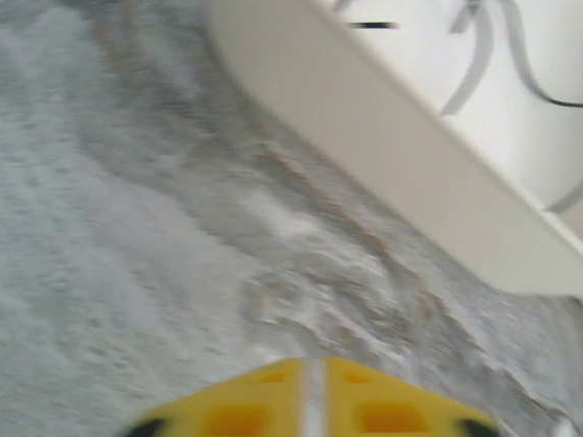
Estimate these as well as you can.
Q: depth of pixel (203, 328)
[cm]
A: Pixel (203, 328) sits 15.6 centimetres from the camera.
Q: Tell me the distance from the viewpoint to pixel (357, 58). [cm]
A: From where the picture was taken, pixel (357, 58) is about 12.1 centimetres away.
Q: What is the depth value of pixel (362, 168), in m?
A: The distance from the camera to pixel (362, 168) is 0.175 metres.
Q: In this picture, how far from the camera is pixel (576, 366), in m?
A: Seen from the camera, pixel (576, 366) lies at a depth of 0.253 metres.
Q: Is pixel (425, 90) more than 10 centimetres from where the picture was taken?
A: Yep.
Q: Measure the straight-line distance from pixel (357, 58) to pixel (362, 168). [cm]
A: The vector from pixel (357, 58) to pixel (362, 168) has a length of 6.1 centimetres.
